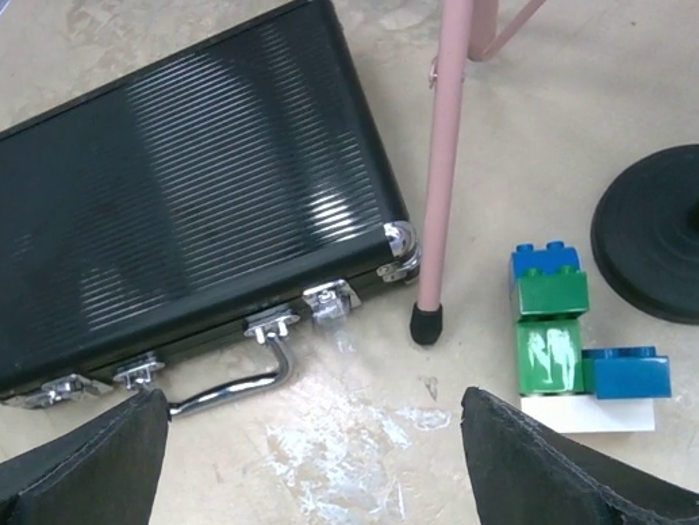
From fingertips to the pink tripod leg @ (429, 309), what's the distance?

About 21.3 cm

